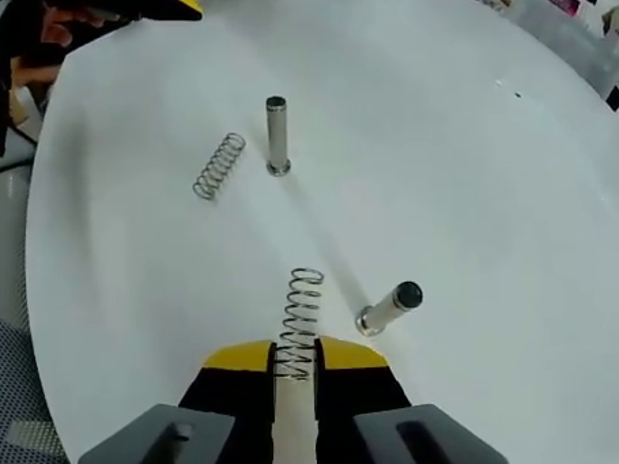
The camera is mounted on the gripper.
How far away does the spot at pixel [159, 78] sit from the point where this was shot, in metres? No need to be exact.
0.26 m

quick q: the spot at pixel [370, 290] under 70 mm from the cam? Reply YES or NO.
NO

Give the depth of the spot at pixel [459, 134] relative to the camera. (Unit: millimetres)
239 mm

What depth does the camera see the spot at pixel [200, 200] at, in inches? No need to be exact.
7 in

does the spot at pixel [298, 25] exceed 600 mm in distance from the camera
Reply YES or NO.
NO

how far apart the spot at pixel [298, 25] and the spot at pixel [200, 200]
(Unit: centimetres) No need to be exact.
32 cm

